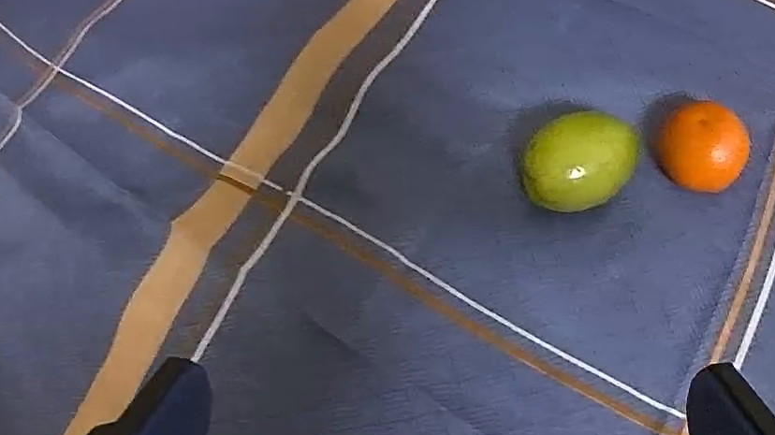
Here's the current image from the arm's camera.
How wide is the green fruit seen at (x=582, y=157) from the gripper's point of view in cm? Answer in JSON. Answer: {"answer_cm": 4.6}
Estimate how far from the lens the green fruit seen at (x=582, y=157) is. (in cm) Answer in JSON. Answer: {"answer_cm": 21.5}
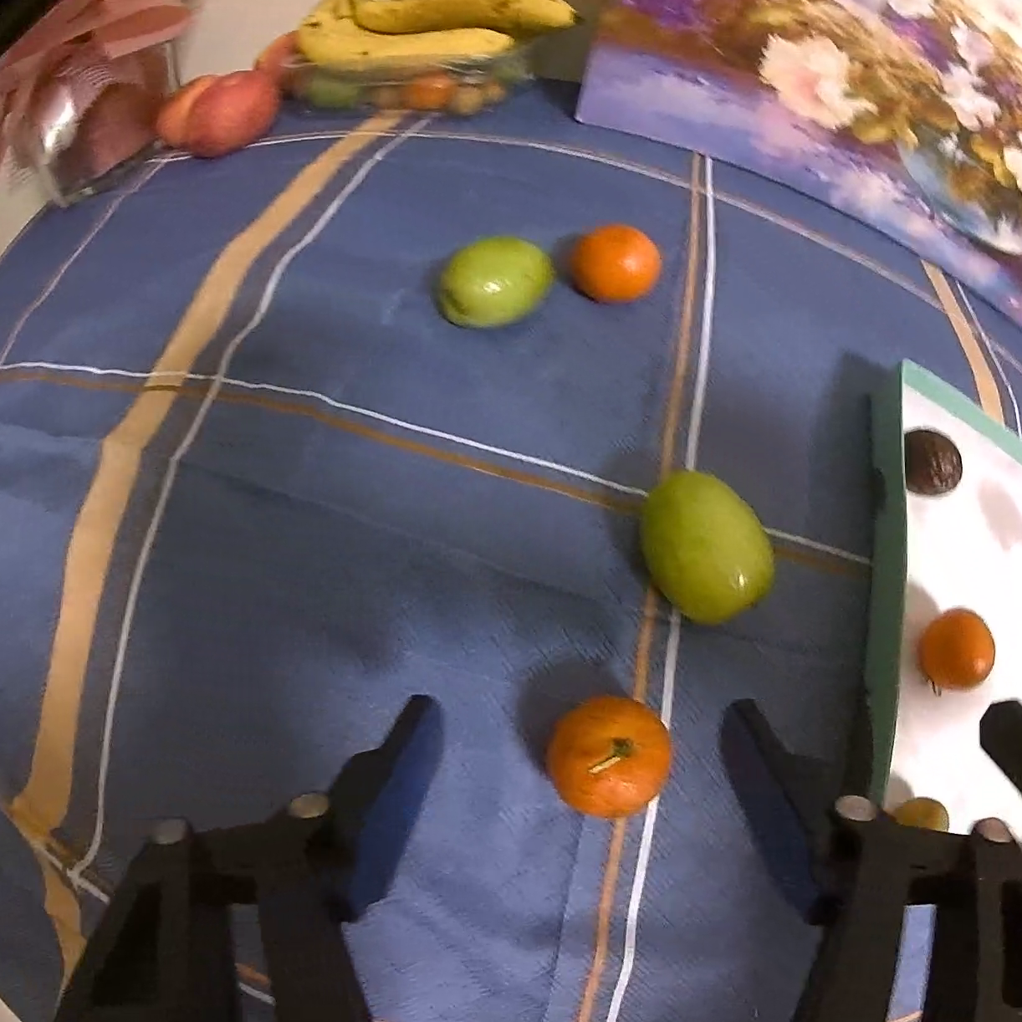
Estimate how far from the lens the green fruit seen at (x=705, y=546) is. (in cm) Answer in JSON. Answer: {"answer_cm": 14.7}
